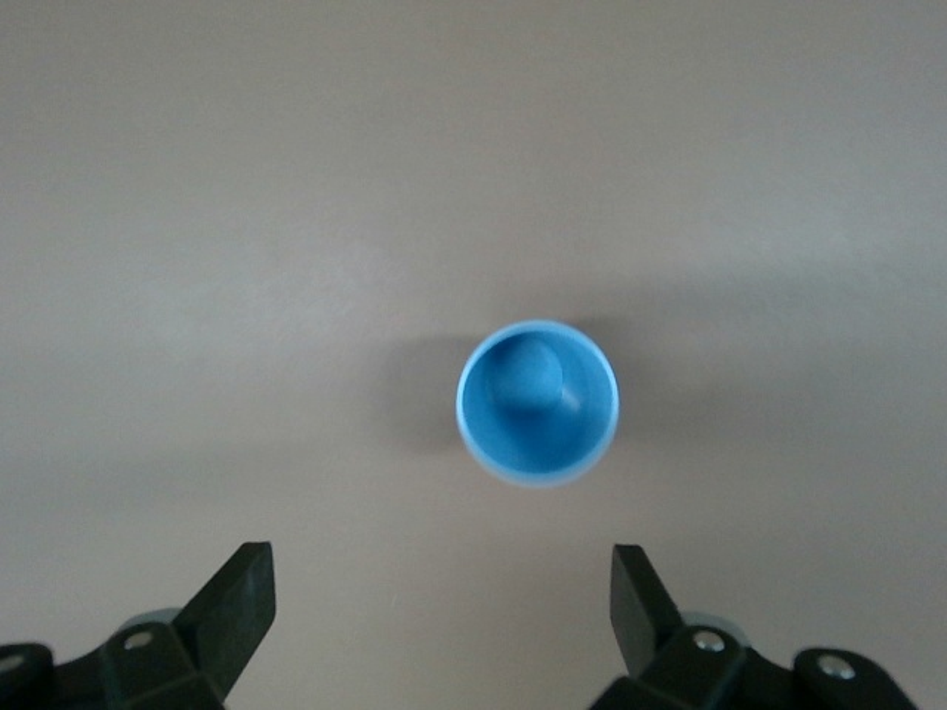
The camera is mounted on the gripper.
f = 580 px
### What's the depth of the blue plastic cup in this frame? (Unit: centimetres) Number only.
38.4

